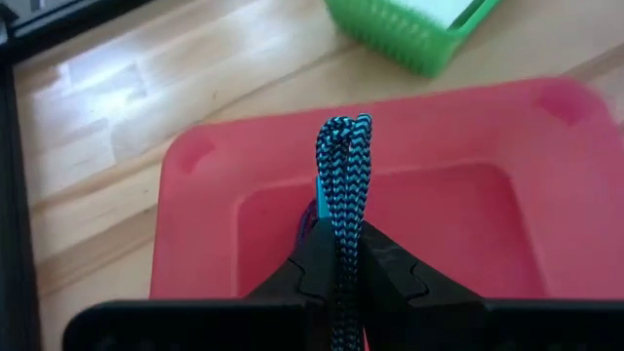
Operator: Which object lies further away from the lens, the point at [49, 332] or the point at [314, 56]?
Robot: point at [314, 56]
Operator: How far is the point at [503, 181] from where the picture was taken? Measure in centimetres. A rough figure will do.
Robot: 19
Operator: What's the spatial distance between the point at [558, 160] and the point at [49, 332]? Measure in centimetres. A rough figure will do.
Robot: 33
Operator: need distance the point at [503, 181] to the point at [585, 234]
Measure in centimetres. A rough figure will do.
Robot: 5
